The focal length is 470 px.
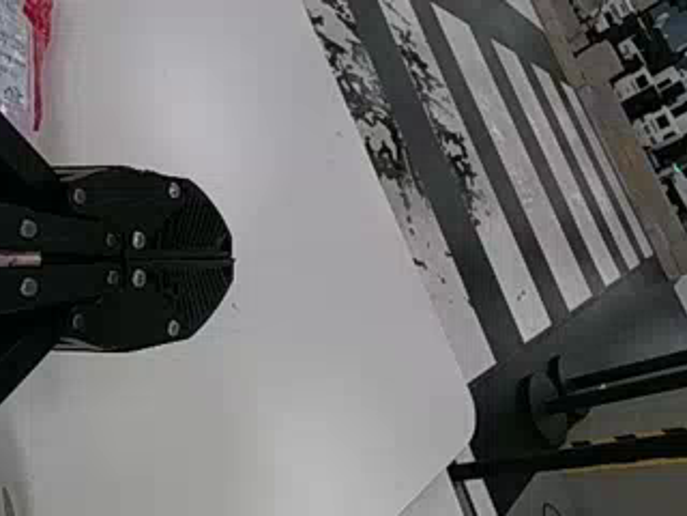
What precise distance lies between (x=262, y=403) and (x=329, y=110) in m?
0.297

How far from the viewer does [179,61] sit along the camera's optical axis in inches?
14.35

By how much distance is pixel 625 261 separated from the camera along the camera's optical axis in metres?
4.142

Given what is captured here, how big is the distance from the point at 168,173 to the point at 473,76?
322.5 cm

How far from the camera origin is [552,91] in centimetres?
466.9

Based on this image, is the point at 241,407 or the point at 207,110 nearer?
the point at 241,407

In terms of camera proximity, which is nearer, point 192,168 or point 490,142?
point 192,168

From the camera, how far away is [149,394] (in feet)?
0.849

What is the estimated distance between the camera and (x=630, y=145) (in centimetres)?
634.9

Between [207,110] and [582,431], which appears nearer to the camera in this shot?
[207,110]

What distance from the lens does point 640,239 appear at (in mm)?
4964

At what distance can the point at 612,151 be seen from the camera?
5.815 m

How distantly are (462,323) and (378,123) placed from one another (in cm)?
93.3

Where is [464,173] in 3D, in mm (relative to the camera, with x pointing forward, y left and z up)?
(2453, -651, 454)

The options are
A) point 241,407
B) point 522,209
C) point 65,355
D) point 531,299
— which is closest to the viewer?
point 65,355

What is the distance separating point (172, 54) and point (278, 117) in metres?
0.095

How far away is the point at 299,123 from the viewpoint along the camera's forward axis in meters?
0.432

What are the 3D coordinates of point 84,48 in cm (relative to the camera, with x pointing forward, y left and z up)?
(31.4, 16.8, 13.7)

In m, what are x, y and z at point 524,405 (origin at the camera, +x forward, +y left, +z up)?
(1.975, -0.791, -0.641)

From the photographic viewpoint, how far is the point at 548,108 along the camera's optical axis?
4.302 meters

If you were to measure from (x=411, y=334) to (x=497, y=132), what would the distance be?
2.923 m

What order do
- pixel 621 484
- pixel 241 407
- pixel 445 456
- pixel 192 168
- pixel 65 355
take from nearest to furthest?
pixel 65 355 → pixel 241 407 → pixel 192 168 → pixel 445 456 → pixel 621 484

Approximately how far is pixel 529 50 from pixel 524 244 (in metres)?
2.991
